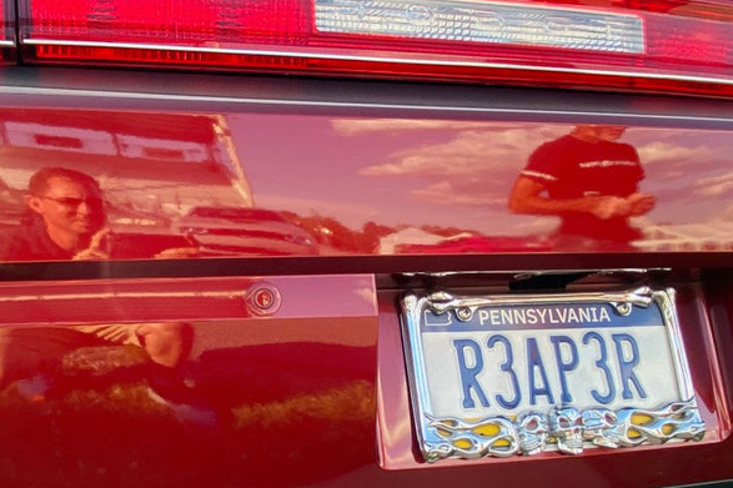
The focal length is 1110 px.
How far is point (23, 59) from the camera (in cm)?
114.7
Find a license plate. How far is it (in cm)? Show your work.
Location: (547, 373)
Endpoints: (406, 373), (691, 381)
Span in the image = √((691 − 406)² + (381 − 373)²) = 285 px
Real span ≈ 33.9 cm
Distance from the camera = focal length × real span ÷ span in the image = 1110 × 33.9 ÷ 285 = 132.0 cm
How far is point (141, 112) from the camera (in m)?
1.085
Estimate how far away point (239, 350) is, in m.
1.130
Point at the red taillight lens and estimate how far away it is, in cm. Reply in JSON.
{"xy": [272, 20], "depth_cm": 121.0}
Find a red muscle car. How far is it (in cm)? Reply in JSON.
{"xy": [256, 207], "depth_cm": 112.0}
